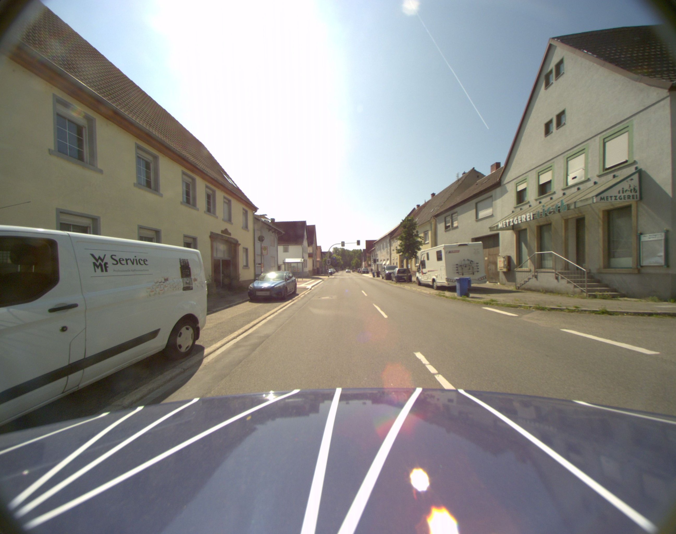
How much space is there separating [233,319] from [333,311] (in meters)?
3.59

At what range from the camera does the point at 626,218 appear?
365 inches

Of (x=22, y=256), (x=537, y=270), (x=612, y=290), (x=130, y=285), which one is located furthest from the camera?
(x=537, y=270)

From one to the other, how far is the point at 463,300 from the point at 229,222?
1451 centimetres

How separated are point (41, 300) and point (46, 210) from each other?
20.6 feet

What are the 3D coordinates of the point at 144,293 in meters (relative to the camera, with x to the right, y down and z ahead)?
(-2.73, 0.33, 3.33)

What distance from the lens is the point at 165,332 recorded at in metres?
3.69

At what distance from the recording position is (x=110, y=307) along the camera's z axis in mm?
2810

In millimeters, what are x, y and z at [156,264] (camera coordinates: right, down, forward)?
(-2824, -79, 3665)

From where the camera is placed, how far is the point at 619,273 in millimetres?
9076

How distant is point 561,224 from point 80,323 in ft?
54.1

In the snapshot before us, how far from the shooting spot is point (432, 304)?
10264 mm

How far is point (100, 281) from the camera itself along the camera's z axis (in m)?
2.76

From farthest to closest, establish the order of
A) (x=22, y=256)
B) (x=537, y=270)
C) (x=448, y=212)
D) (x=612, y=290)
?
1. (x=448, y=212)
2. (x=537, y=270)
3. (x=612, y=290)
4. (x=22, y=256)

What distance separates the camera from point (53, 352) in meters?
2.24

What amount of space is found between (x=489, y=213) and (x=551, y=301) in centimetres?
998

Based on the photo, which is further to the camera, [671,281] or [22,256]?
[671,281]

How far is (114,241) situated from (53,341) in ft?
24.4

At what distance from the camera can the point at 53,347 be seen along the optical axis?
2241 millimetres

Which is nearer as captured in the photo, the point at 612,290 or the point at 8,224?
the point at 8,224

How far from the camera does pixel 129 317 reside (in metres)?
3.05

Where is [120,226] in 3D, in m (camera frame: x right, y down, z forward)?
(-7.39, -1.44, 8.00)
